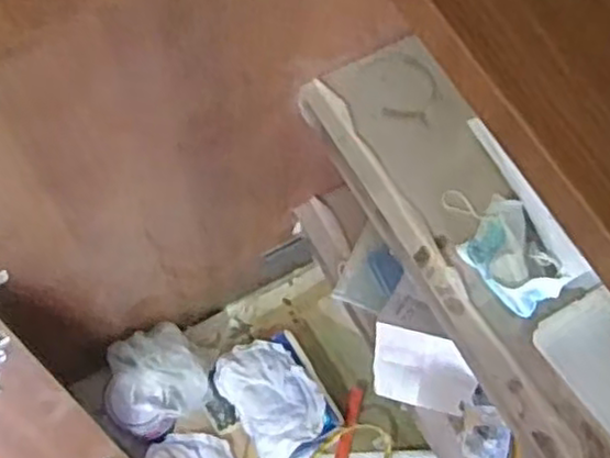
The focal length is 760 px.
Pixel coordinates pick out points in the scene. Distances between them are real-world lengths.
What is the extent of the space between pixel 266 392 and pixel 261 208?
0.921ft

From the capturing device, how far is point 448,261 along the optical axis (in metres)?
0.77

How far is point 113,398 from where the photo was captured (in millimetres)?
1094

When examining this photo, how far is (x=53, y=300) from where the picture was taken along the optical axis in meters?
0.95

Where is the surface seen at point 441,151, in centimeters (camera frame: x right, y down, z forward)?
(14.3, -7.9, 83.2)

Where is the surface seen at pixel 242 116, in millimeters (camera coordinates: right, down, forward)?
(-71, -120, 854)

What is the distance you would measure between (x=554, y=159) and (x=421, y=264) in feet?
0.97

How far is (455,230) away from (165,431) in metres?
0.60

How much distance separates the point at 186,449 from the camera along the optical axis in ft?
3.69

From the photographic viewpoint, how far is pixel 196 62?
28.41 inches

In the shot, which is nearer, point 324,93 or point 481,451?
point 324,93

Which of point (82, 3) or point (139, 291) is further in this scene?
point (139, 291)

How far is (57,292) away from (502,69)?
63.9 cm

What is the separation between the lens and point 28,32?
1.847 feet

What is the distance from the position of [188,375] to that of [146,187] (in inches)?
13.79

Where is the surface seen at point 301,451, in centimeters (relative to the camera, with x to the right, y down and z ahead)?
(-0.6, 33.7, 111.2)

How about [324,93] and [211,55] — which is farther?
[324,93]

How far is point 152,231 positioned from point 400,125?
1.086ft

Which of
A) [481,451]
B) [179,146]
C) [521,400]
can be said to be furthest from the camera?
[481,451]

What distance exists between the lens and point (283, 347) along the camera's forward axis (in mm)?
1173

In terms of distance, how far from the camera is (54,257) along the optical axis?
881 millimetres

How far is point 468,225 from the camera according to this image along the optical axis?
788mm

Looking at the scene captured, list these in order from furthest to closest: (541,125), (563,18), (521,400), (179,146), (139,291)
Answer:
1. (139,291)
2. (179,146)
3. (521,400)
4. (563,18)
5. (541,125)
